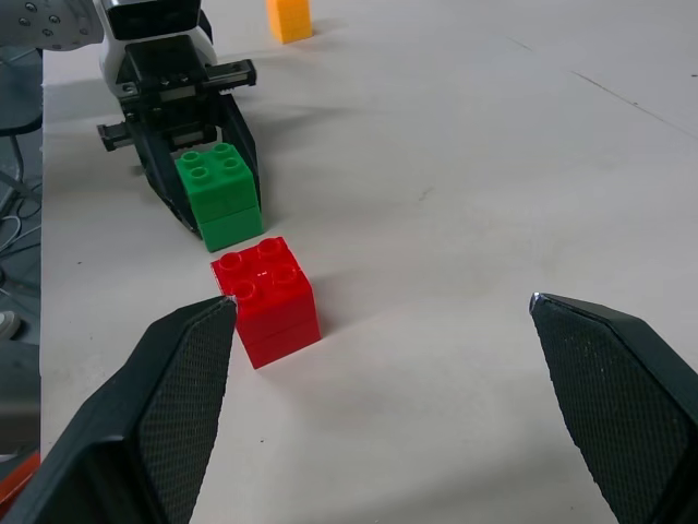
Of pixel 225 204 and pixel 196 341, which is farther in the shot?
pixel 225 204

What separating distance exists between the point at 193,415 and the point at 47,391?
0.431 feet

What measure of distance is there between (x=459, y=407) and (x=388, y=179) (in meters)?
0.14

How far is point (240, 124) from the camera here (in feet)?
0.79

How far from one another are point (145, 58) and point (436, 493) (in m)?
0.24

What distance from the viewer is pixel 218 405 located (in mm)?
87

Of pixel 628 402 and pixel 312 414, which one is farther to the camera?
pixel 312 414

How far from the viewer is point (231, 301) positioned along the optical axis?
0.10 metres

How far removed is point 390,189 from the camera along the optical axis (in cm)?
23.7

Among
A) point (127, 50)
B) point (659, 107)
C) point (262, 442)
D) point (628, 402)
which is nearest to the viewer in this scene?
point (628, 402)

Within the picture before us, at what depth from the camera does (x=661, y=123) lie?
0.27 m

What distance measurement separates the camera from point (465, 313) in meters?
0.18

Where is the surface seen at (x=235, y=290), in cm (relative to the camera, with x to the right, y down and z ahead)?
(-3.8, 1.0, 15.0)

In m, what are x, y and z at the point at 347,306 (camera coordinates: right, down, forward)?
(0.002, 0.020, 0.186)

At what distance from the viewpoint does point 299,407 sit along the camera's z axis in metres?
0.16

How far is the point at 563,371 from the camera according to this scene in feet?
0.29

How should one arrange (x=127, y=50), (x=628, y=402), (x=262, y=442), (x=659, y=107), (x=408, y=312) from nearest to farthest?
(x=628, y=402)
(x=262, y=442)
(x=408, y=312)
(x=127, y=50)
(x=659, y=107)

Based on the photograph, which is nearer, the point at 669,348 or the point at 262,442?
the point at 669,348

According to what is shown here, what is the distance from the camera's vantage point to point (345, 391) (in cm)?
16.0

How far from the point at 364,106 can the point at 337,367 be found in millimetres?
199

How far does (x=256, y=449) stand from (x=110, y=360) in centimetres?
7.5

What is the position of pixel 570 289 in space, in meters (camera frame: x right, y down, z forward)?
(0.098, 0.013, 0.185)

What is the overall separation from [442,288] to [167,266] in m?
0.13
